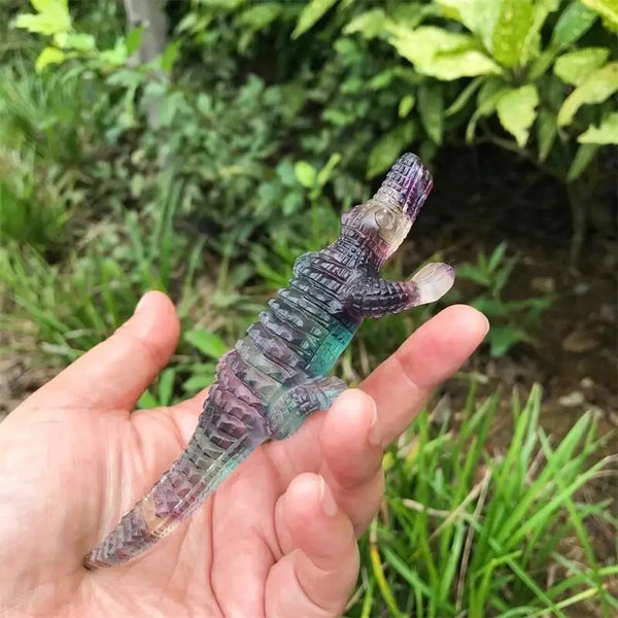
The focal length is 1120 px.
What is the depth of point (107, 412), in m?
0.32
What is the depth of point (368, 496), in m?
0.27
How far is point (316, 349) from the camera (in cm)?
26.9
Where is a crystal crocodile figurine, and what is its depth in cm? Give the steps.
Location: (288, 357)
Opposite edges: (97, 568), (431, 178)
Span in the image = sqrt((431 - 97)^2 + (568 - 178)^2) = 513 px
True span ≈ 12.5 cm
Depth = focal length * true span / span in the image = 1120 * 12.5 / 513 = 27.3 cm
